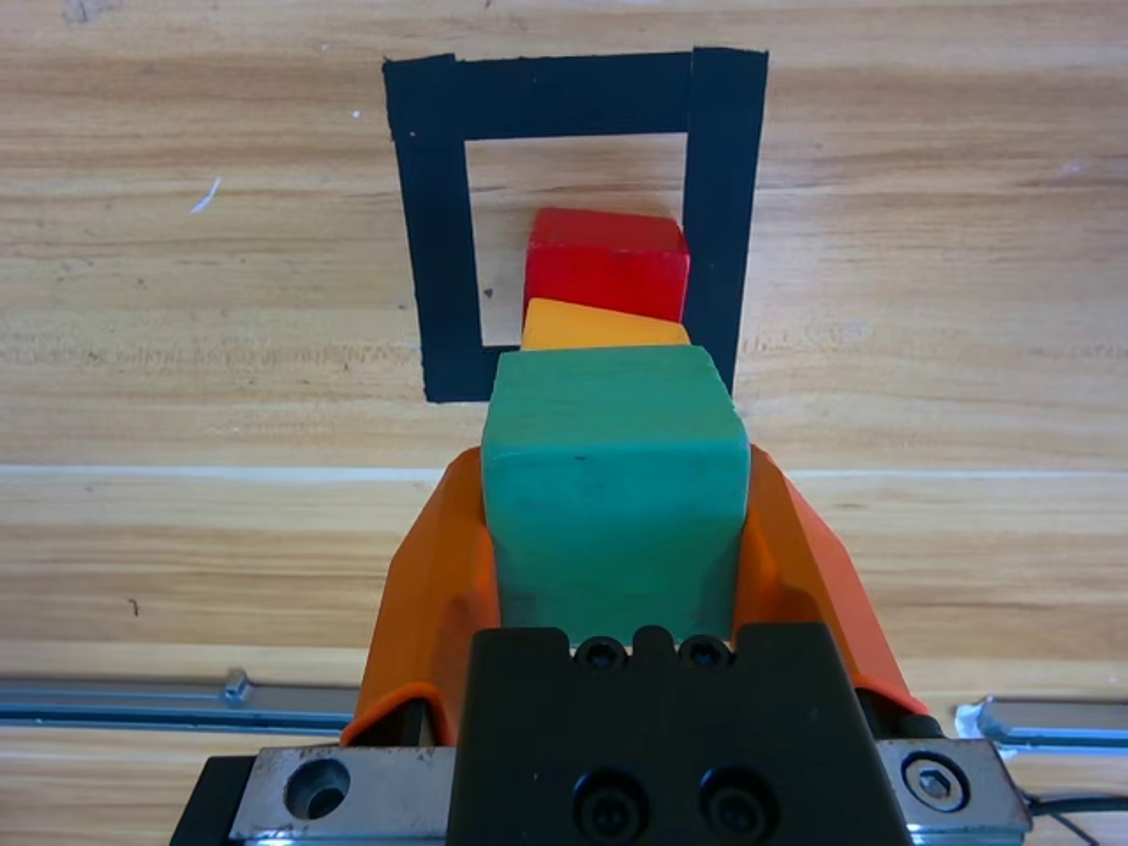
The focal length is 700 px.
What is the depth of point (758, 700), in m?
0.07
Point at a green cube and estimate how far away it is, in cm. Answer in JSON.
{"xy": [612, 476], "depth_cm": 10.7}
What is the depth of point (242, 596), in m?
0.28
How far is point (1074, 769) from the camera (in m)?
0.31
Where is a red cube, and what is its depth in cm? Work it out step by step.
Position in the image: (605, 272)
Edge pixels: (527, 256), (688, 271)
Apparent size = sqrt((688 - 527)^2 + (271 - 256)^2) = 162 px
Actual size ≈ 3.9 cm
Distance = focal length * actual size / apparent size = 700 * 3.9 / 162 = 16.9 cm
